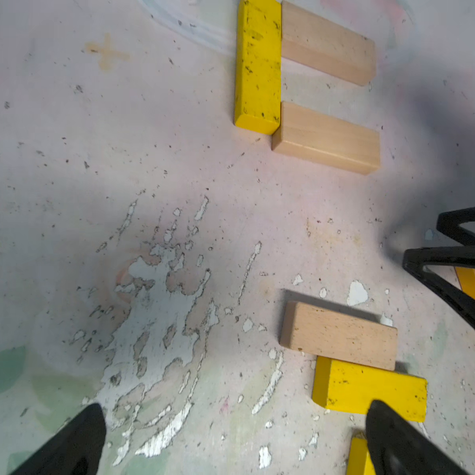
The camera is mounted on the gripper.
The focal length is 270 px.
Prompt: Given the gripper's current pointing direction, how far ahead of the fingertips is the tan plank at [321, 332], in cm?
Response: 7.4

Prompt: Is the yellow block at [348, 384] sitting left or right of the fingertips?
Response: right

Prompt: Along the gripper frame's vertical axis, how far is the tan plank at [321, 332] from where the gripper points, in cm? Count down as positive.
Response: 3.5

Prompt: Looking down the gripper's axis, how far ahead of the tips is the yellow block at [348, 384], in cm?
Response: 6.0

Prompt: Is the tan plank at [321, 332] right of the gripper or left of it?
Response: right

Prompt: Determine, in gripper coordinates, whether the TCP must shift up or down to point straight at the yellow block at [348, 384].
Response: down

